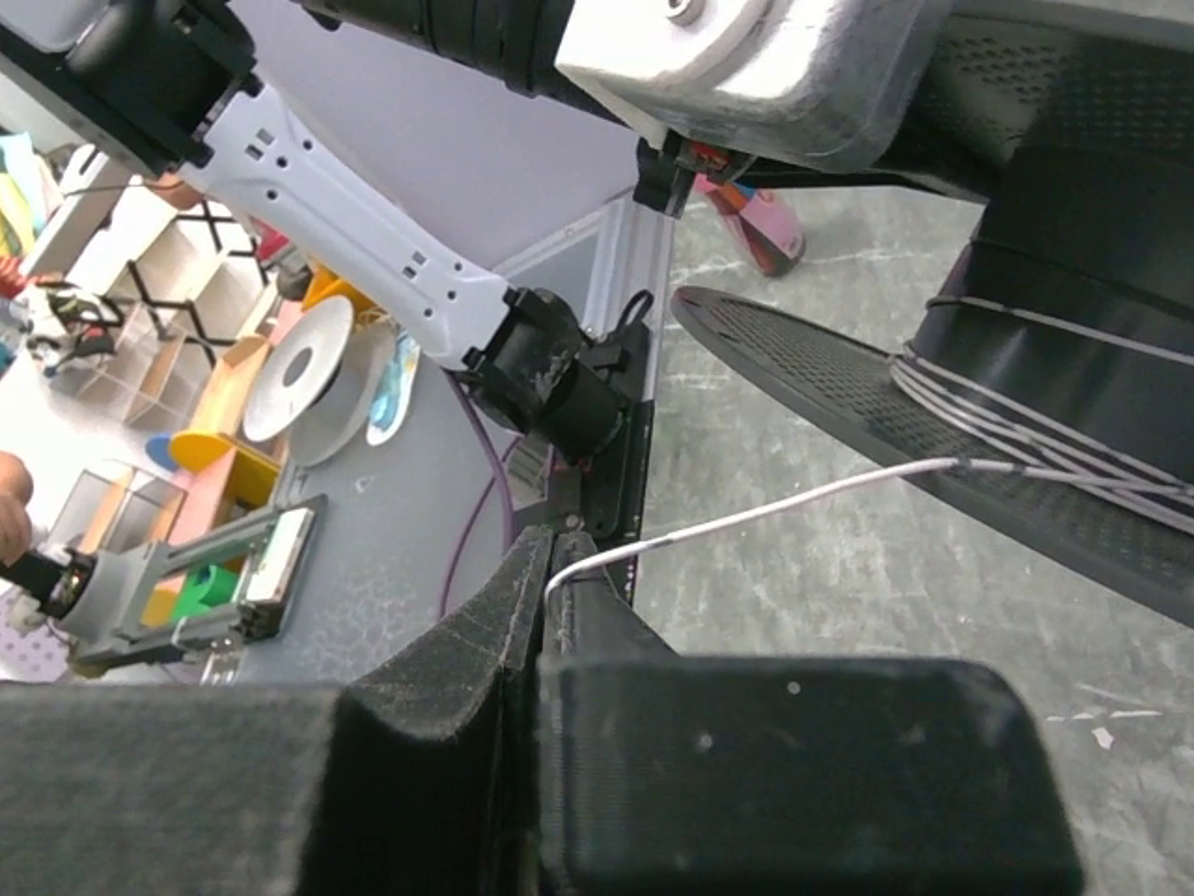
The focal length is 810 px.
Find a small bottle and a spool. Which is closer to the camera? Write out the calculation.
Small bottle: pixel (758, 219), depth: about 57.0 cm
Spool: pixel (297, 374), depth: about 94.6 cm
Compare the depths: 57.0 < 94.6
Closer to the camera: small bottle
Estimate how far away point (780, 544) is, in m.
0.483
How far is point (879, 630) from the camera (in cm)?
41.6
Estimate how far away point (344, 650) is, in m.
0.719
